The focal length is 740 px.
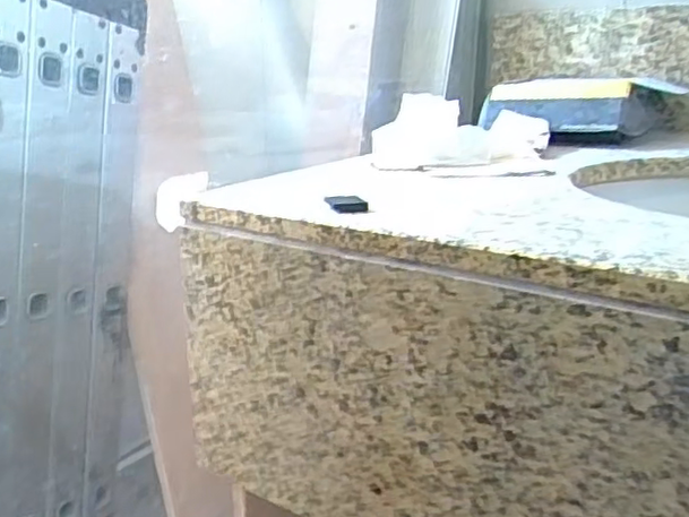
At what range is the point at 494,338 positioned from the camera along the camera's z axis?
1.491 feet

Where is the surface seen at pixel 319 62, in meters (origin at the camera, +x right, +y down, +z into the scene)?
(-0.036, -0.277, 1.040)

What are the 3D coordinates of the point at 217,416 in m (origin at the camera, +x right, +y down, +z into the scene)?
(-0.109, 0.136, 0.627)

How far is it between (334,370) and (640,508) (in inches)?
8.33

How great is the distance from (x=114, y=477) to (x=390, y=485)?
23.76 inches

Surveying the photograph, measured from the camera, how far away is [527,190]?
0.594 metres

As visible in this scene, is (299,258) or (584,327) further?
(299,258)

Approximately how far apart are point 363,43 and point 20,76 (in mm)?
448

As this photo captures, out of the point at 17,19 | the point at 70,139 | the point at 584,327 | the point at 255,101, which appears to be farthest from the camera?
the point at 255,101

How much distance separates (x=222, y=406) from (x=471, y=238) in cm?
28.0

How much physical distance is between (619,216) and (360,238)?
0.176m

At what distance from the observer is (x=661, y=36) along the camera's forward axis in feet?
2.971

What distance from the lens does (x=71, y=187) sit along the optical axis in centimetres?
87.3

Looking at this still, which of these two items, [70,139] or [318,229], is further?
[70,139]

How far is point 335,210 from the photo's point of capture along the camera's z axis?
0.532 m

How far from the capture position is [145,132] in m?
1.142

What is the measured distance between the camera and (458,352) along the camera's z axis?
18.55 inches

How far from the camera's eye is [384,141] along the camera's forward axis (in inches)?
30.85

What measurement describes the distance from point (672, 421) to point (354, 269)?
0.209 m

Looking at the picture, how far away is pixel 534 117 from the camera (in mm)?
848

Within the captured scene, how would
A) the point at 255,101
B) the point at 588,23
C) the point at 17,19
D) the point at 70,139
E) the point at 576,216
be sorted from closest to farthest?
the point at 576,216
the point at 17,19
the point at 70,139
the point at 588,23
the point at 255,101

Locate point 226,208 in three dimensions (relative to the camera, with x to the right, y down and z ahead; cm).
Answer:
(-9.2, -3.9, 57.1)

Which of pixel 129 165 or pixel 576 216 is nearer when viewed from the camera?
pixel 576 216
